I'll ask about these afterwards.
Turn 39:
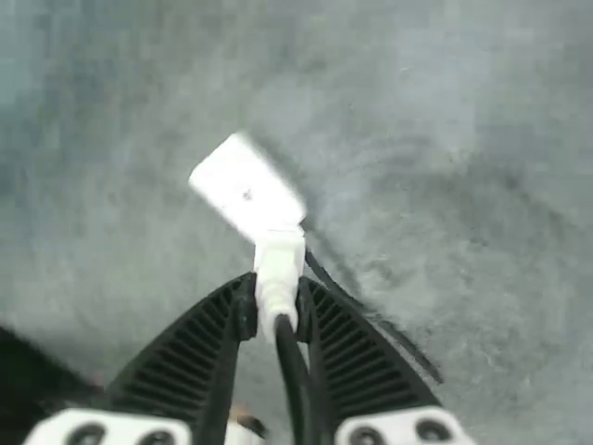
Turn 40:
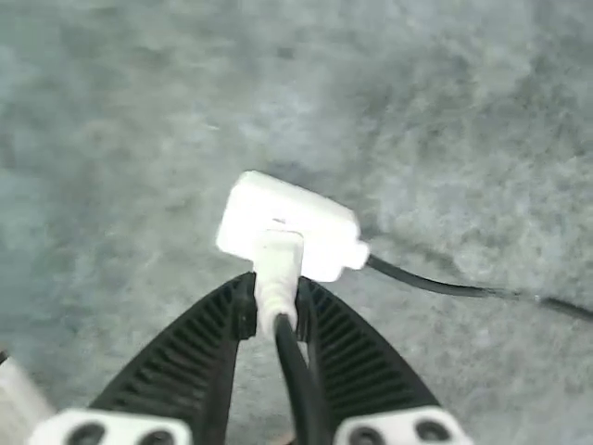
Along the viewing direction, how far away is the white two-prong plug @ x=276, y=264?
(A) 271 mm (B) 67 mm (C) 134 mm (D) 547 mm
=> (C)
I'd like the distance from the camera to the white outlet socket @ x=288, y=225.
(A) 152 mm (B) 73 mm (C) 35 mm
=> (A)
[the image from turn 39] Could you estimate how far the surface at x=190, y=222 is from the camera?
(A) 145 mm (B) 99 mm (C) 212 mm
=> (C)
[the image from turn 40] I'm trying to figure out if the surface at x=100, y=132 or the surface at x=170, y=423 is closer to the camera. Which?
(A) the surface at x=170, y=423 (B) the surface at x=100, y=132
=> (A)
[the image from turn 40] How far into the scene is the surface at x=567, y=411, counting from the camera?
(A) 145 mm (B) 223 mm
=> (B)
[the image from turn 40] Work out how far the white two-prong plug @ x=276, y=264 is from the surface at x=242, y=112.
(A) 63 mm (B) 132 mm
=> (A)
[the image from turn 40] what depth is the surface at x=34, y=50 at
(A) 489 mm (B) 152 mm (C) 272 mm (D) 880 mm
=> (B)
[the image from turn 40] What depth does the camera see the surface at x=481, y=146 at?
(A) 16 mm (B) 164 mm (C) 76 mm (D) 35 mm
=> (B)
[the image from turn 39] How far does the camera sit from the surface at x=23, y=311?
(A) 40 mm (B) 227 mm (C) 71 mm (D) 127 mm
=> (B)
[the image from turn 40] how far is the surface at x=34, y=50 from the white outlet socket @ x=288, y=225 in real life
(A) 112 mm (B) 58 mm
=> (A)
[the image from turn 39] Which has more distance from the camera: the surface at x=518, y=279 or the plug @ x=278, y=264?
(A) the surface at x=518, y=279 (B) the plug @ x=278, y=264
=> (A)
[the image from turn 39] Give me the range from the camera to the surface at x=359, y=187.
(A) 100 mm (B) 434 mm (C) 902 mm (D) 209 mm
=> (D)
